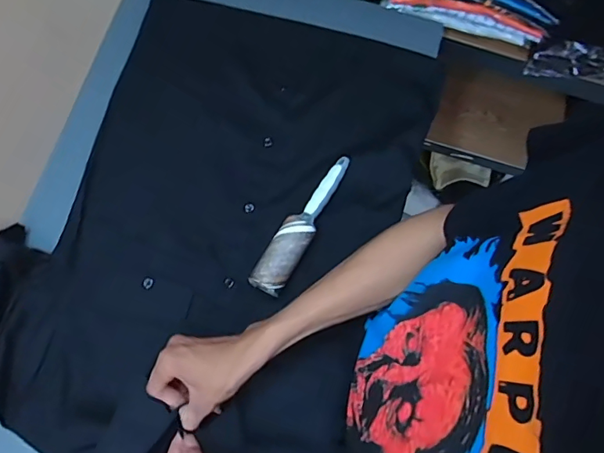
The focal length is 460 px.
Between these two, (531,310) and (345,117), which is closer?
(531,310)

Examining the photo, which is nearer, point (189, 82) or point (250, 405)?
point (250, 405)

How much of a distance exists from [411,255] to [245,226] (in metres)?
0.259

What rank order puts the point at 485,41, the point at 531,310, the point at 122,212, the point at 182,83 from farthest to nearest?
the point at 485,41 > the point at 182,83 > the point at 122,212 > the point at 531,310

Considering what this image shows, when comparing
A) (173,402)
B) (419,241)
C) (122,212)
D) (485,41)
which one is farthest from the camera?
(485,41)

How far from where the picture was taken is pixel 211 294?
62.7 centimetres

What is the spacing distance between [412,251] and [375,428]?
0.583 feet

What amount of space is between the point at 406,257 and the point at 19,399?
0.496 m

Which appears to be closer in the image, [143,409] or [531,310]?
[531,310]

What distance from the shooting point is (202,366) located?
509mm

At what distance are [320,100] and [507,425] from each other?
1.796 ft

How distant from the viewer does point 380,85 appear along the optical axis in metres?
0.734

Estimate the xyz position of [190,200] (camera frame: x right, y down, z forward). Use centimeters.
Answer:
(-16.1, -3.7, 67.1)

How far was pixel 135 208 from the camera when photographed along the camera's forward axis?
2.182 feet

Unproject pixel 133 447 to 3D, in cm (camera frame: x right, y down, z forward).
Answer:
(-19.5, 25.6, 53.9)

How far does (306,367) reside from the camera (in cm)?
58.7

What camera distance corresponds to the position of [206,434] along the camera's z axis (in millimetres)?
557

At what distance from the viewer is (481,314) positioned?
0.351 metres

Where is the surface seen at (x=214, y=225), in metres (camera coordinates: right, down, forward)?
(-0.125, -0.001, 0.658)

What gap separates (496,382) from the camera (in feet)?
1.002

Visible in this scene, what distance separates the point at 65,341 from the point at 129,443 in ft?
0.519

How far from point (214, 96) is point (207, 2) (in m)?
0.170

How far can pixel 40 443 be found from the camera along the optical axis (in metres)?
0.554
